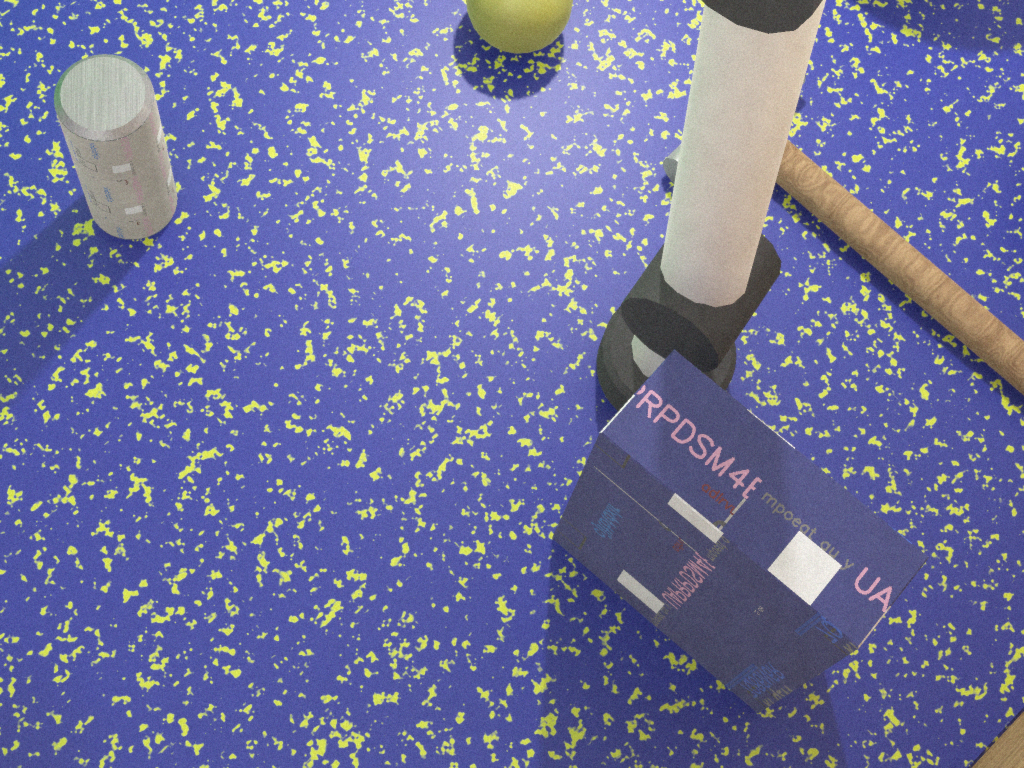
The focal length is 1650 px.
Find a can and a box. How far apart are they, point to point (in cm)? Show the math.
Can: at (117, 145), depth ≈ 88.6 cm
Box: at (731, 537), depth ≈ 76.2 cm
Gap across the image ≈ 37.2 cm
Depth gap = 88.6 - 76.2 = 12.4 cm
Total distance = sqrt(gap across the image^2 + depth gap^2) = sqrt(37.2^2 + 12.4^2) = 39.2 cm
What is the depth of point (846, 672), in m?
0.95
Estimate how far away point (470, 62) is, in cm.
106.3
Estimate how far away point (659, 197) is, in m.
1.04
